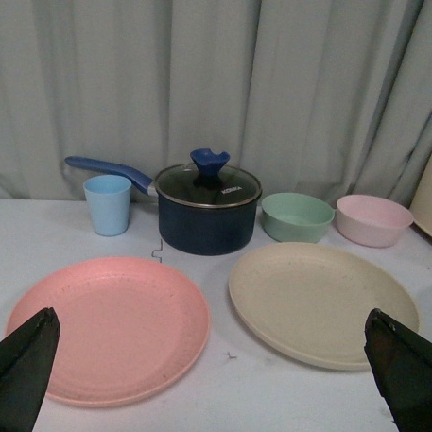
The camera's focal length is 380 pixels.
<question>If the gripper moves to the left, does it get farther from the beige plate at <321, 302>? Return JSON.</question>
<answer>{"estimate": true}</answer>
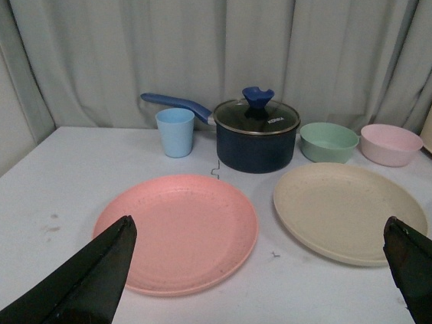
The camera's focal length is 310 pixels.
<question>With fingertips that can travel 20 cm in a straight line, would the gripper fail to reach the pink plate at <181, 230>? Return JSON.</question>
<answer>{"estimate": true}</answer>
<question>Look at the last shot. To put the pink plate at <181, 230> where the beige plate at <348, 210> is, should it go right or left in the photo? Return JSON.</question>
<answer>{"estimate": "right"}</answer>
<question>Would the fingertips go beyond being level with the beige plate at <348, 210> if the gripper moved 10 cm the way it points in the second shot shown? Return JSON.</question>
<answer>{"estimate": false}</answer>
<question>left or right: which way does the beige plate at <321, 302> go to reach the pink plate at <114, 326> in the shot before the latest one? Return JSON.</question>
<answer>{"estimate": "left"}</answer>
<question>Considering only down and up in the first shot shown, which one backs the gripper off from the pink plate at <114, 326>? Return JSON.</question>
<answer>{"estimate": "up"}</answer>
